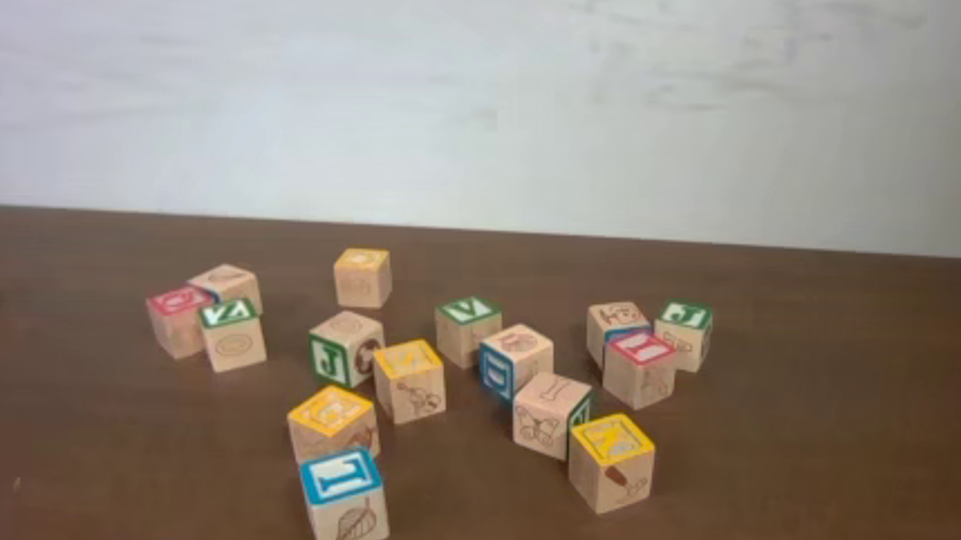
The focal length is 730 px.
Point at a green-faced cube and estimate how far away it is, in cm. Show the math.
Pixel: (686, 321)
Edges: (656, 330), (708, 341)
Size in the image = √((708 − 656)² + (341 − 330)²) = 53 px
Physical size ≈ 3.2 cm
Distance from the camera = focal length × physical size ÷ size in the image = 730 × 3.2 ÷ 53 = 44.1 cm
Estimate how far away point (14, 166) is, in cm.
62.0
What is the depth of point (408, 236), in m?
0.613
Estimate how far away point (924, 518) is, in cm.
34.4
